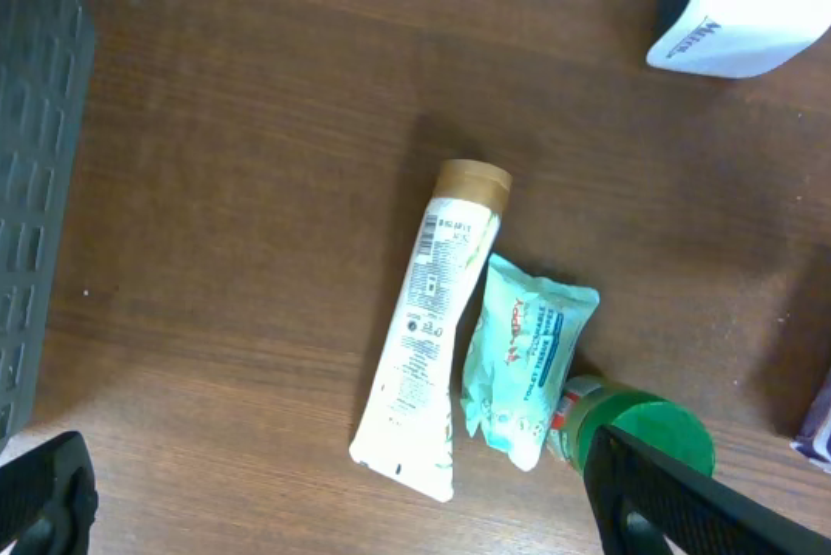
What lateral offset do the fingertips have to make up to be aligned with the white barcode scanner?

24.9 centimetres to the right

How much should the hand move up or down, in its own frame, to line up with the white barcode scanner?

7.1 centimetres up

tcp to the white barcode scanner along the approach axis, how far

~28.6 centimetres

